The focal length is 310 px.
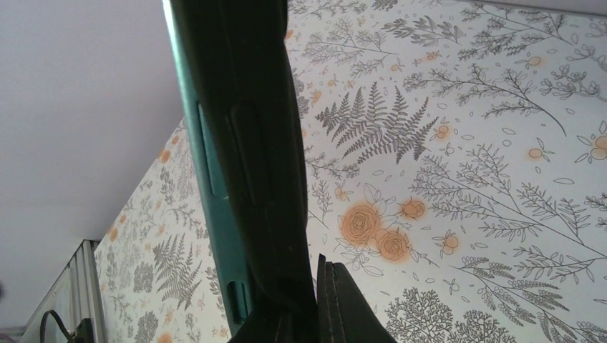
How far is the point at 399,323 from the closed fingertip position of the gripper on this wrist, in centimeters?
20.9

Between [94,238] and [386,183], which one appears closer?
[386,183]

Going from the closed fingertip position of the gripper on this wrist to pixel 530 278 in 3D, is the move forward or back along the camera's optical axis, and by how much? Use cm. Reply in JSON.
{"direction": "forward", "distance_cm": 12.6}

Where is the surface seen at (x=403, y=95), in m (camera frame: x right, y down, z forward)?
(0.109, -0.088, 0.340)

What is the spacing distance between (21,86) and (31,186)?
201 millimetres

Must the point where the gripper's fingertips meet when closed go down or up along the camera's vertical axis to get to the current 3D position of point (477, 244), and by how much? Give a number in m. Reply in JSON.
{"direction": "down", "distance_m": 0.023}

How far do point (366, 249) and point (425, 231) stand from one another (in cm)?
6.0

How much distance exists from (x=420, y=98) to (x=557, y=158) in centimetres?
13.5

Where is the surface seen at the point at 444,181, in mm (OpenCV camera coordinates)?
(129, 6, 281)

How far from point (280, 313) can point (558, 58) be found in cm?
32.3

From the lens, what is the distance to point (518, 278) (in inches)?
8.90

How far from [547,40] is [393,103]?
0.470 ft

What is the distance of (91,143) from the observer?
61.5cm

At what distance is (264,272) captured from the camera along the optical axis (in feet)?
0.20

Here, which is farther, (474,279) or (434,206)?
(434,206)

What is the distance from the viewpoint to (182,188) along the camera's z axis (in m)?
0.55

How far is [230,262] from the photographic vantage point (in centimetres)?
6.4

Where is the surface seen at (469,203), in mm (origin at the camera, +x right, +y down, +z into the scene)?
(142, 25, 263)

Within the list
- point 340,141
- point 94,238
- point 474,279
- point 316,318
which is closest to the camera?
point 316,318

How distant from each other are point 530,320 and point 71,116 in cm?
72.9

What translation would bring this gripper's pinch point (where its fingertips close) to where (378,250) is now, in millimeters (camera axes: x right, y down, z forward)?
(69, 40, 201)

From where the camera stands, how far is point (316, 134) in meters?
0.40

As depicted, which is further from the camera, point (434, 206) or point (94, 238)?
point (94, 238)

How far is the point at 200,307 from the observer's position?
1.363ft

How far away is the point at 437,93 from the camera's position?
12.46 inches

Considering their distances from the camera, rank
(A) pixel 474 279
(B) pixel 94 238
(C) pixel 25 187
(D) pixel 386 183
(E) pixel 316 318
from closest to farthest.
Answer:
(E) pixel 316 318, (A) pixel 474 279, (D) pixel 386 183, (C) pixel 25 187, (B) pixel 94 238

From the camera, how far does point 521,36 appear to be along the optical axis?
0.28 metres
